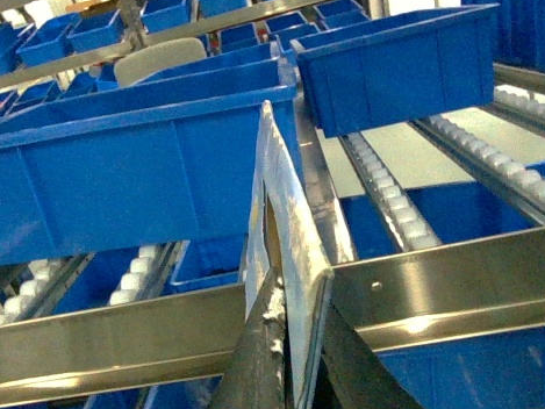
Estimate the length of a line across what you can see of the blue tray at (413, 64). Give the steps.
Real size ≈ 33.8 cm
Endpoints: (305, 89), (489, 48)
Apparent size = √((489 − 305)² + (89 − 48)²) = 189 px
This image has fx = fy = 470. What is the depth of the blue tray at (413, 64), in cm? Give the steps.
Distance from the camera = focal length × real size / apparent size = 470 × 33.8 / 189 = 84.1 cm
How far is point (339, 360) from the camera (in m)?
0.071
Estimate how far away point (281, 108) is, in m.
0.522
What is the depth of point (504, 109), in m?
0.853
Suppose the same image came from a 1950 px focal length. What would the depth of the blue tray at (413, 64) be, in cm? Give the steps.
Distance from the camera = focal length × real size / apparent size = 1950 × 33.8 / 189 = 348.7 cm
